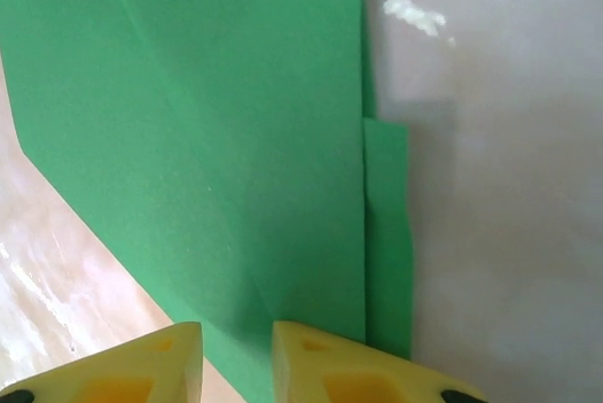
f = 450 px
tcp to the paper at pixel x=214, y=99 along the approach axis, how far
0.7 inches
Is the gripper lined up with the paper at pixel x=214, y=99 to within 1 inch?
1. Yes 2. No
2
